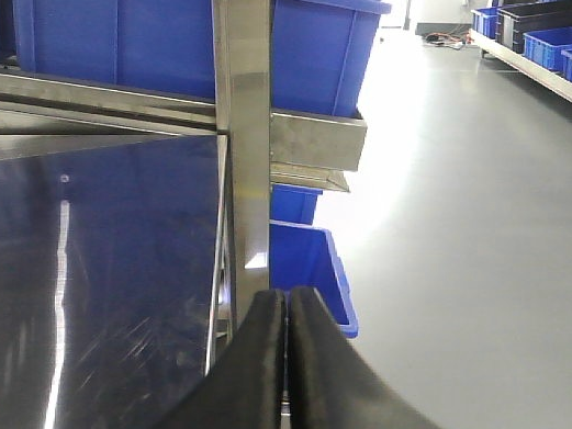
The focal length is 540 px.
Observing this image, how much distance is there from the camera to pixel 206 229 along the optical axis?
46.0cm

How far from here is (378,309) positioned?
1.627 m

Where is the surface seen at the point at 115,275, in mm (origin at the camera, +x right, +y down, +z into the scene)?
(-124, 45, 399)

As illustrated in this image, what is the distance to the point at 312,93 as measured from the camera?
742 mm

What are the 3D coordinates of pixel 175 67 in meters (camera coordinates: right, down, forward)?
(-0.146, -0.194, 0.710)

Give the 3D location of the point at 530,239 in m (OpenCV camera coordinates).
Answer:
(0.891, 0.092, 2.003)

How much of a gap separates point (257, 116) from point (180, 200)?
188 millimetres

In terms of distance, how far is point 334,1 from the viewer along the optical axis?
2.187ft

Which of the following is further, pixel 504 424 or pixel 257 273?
pixel 504 424

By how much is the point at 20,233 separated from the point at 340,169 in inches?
16.84

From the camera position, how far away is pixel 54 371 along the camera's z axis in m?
0.314

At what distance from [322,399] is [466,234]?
2057 millimetres

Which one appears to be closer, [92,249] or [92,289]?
[92,289]

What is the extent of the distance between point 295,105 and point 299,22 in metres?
0.111

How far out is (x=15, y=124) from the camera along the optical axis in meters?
0.652

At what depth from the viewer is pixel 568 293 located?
1.721 metres

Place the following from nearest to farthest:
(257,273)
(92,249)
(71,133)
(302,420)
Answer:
(302,420)
(92,249)
(71,133)
(257,273)

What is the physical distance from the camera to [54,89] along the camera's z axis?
668mm

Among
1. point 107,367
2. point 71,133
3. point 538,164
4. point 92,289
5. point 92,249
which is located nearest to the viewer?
point 107,367

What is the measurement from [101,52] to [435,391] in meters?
1.102

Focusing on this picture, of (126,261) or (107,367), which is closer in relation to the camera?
(107,367)

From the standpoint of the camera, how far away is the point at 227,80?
0.627 meters

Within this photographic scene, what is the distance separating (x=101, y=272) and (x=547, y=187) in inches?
93.21
